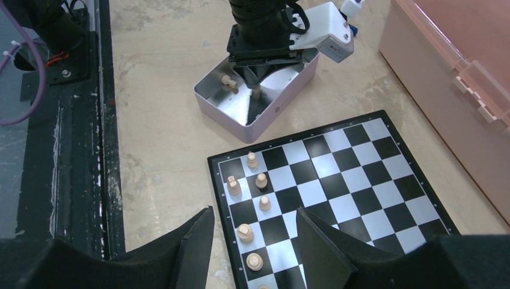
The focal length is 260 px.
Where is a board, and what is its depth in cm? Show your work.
Pixel: (340, 168)
Endpoints: (224, 231), (424, 176)
Span in pixels = √((424 − 224)² + (231 − 176)²) = 207 px
Actual span ≈ 28.2 cm
Distance from the camera = focal length × actual span / span in pixels = 260 × 28.2 / 207 = 35.4 cm
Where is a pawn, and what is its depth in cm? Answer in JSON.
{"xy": [261, 182], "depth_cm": 34.5}
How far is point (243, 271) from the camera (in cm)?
31.2
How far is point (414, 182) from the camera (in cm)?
35.4
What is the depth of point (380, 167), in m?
0.366
